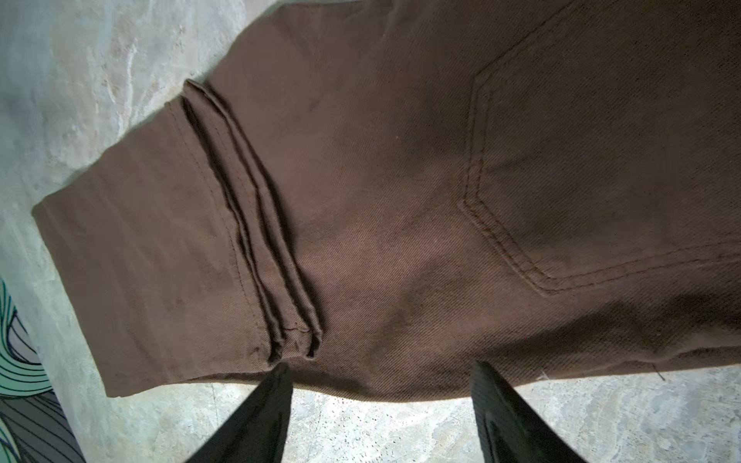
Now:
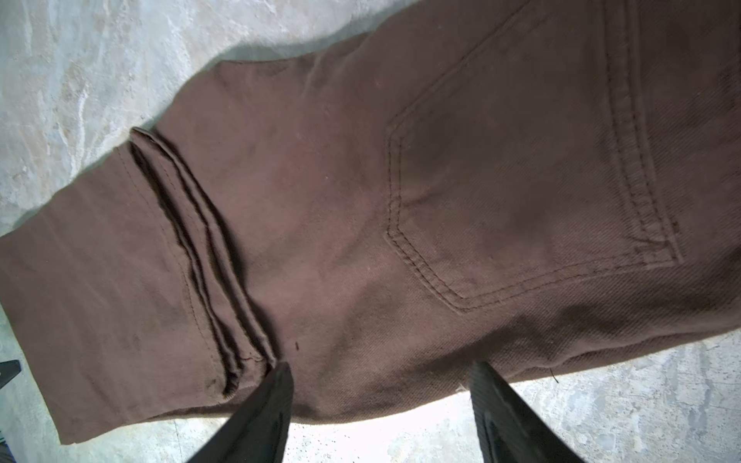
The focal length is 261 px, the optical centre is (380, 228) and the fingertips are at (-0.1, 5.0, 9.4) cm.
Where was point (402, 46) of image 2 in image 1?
out of view
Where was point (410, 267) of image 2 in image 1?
[489, 240]
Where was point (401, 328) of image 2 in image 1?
[472, 307]
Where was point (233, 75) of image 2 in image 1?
[298, 19]
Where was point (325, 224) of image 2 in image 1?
[389, 190]
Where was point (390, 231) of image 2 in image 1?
[467, 199]
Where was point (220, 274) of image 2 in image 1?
[269, 240]
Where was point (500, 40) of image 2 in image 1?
out of view
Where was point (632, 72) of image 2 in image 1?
out of view
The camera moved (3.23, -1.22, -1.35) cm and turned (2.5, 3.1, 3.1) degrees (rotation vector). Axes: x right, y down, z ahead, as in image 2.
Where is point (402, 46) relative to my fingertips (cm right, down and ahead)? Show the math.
In image 1: out of view, so can't triangulate
Estimated depth ≈ 13.0 cm
Right of the camera ≈ 1.1 cm
Down from the camera ≈ -8.5 cm
Offset = (right, down, depth) - fingertips = (1.1, -8.5, 13.0) - (-0.1, 5.0, 9.4) = (1.2, -13.5, 3.6) cm
Between the fingers? no
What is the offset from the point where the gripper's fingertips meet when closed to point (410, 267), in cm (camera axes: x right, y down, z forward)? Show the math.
In image 1: (489, 240)
Lens distortion: small
Corrected for the turn = (489, 240) rotated by (-2.5, -3.1, -3.1) degrees = (474, 246)
Disparity in x = 474 - 410 = 64 px
Pixels from centre = 474 - 380 = 94 px
Depth = (focal length * move right - pixels from centre * move ahead) / disparity = (261 * 3.23 - 94 * (-1.35)) / 64 = (843.03 - (-126.9)) / 64 = 969.93 / 64 = 15.2 cm
Right of the camera ≈ 1.8 cm
Down from the camera ≈ 2.1 cm
Offset = (right, down, depth) - fingertips = (1.8, 2.1, 15.2) - (-0.1, 5.0, 9.4) = (1.9, -2.9, 5.8) cm
Between the fingers? no
